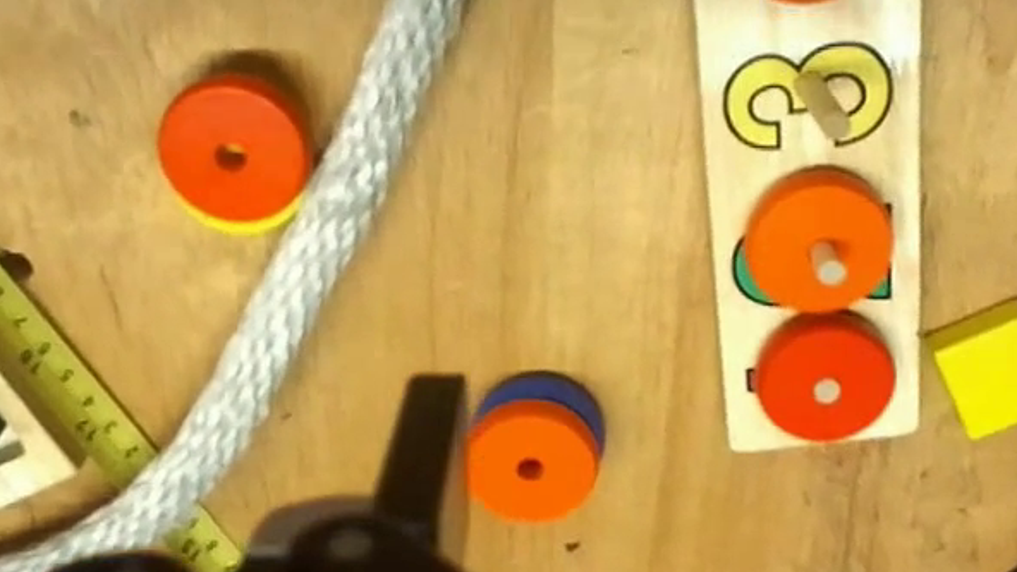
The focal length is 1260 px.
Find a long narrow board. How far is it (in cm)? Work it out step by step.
Position in the image: (852, 38)
Edges: (698, 40), (921, 40)
Apparent size = 921 - 698 = 223 px
Real size ≈ 5.4 cm
Depth = focal length * real size / apparent size = 1260 * 5.4 / 223 = 30.5 cm
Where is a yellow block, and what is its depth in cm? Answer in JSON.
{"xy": [990, 356], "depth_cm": 34.5}
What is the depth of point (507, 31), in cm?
31.2
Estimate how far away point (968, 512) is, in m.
0.38
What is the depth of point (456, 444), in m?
0.14
